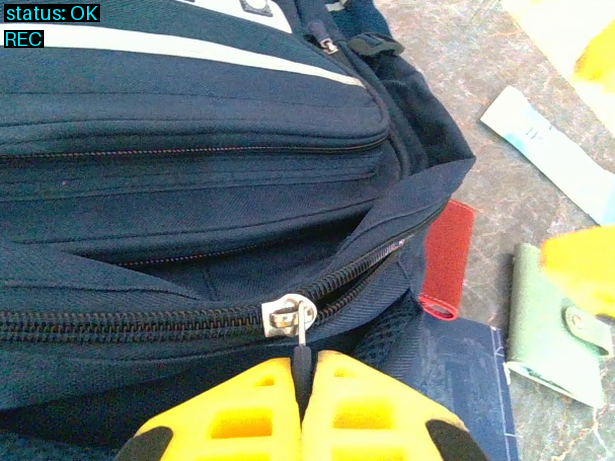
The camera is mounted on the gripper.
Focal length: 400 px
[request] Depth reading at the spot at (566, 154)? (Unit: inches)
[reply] 16.6 inches.
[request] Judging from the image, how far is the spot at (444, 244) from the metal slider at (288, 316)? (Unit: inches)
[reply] 8.5 inches.
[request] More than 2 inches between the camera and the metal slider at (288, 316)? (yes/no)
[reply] Yes.
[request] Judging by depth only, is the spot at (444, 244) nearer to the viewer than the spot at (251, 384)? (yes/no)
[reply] No.
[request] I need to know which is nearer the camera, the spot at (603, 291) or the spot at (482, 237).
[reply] The spot at (603, 291).
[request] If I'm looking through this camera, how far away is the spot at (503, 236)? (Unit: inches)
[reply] 13.4 inches.
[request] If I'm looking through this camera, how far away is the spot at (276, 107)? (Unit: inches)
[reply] 7.0 inches.
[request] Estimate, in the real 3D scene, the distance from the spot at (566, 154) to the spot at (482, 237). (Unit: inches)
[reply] 7.1 inches.
